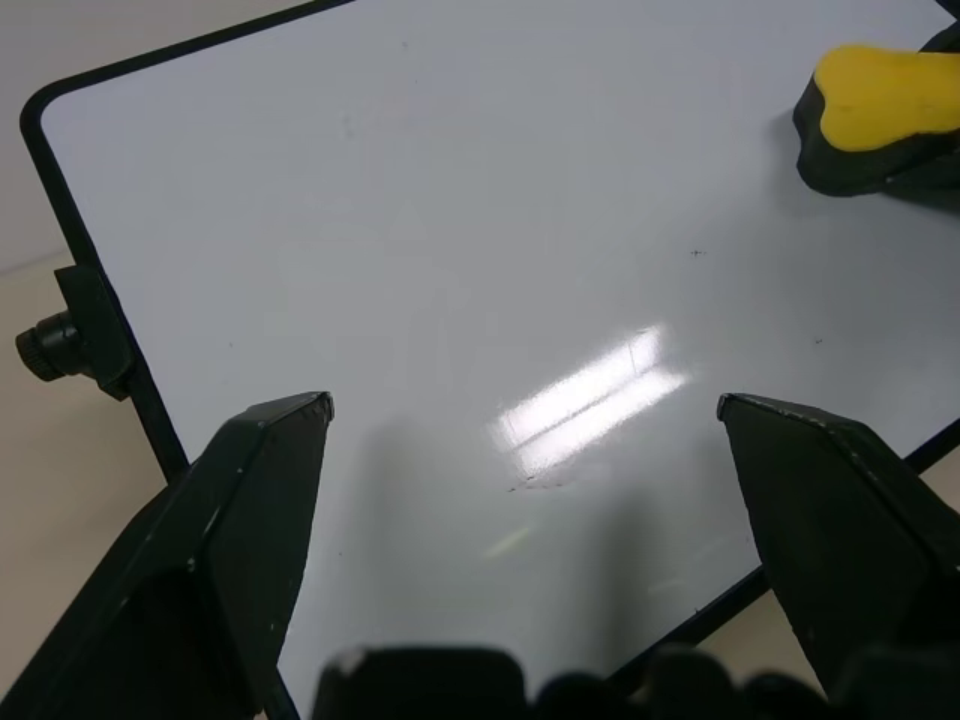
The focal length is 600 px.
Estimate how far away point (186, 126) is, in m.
0.16
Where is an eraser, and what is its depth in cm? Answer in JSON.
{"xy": [878, 90], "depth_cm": 15.5}
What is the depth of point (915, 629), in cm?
6.1
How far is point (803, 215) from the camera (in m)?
0.16
